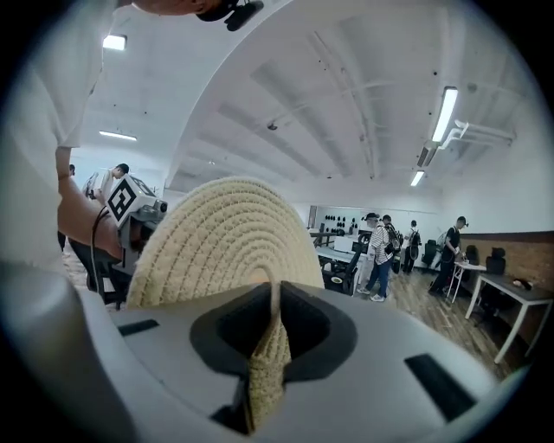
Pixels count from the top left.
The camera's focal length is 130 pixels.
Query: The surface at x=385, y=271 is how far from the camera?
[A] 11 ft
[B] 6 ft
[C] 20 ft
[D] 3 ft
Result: B
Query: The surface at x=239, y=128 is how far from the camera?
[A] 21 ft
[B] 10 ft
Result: B
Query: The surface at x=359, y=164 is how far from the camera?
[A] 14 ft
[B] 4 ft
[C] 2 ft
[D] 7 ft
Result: A
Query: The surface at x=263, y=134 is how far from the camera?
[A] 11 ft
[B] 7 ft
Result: A
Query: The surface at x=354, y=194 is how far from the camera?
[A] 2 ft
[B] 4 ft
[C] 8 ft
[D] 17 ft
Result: D
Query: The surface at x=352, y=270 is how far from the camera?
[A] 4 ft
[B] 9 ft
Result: A
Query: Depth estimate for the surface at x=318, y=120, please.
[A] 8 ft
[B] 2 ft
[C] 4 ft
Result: A
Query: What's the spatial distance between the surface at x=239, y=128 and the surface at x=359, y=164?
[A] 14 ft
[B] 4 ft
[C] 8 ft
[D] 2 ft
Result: A
